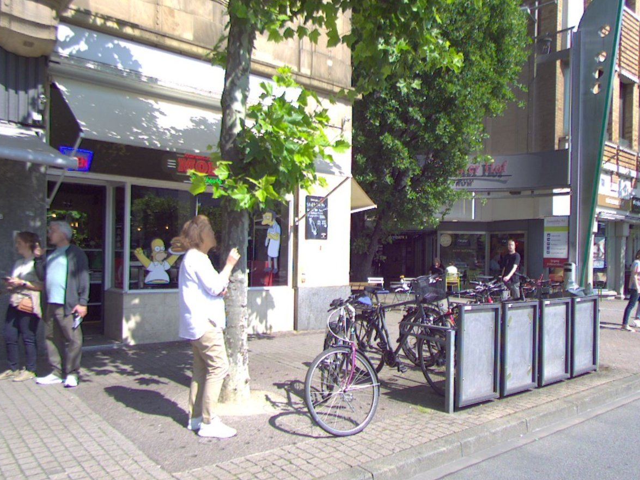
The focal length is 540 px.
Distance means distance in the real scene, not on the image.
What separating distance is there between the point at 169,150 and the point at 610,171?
16.0m

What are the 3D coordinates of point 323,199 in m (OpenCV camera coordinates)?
(0.06, -0.69, 9.76)

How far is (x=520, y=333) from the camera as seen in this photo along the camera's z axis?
18.6 feet

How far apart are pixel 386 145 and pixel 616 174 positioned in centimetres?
996

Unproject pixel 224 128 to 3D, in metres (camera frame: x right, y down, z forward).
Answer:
(-0.93, -1.04, 5.33)

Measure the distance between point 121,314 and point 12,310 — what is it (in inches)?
79.1

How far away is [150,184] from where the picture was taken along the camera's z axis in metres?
7.96

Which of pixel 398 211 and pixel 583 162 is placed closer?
pixel 398 211

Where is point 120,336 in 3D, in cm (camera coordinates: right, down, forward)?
(-283, 132, 768)

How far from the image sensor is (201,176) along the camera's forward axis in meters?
5.06

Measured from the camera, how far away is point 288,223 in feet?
31.9

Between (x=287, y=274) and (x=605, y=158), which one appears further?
(x=605, y=158)

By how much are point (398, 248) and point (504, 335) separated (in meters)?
29.5

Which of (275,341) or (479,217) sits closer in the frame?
(275,341)

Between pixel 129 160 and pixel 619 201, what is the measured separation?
15.2 metres

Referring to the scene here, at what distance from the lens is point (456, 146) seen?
46.0 ft

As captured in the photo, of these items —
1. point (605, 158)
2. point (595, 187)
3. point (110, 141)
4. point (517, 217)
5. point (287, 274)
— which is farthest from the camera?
point (517, 217)

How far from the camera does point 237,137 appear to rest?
5.33 metres

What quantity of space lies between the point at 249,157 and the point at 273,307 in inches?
179

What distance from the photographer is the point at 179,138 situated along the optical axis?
23.2ft

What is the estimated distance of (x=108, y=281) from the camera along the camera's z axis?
8.22 metres

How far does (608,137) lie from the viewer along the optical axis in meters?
17.1

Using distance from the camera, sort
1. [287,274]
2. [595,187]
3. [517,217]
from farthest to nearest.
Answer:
[517,217], [595,187], [287,274]
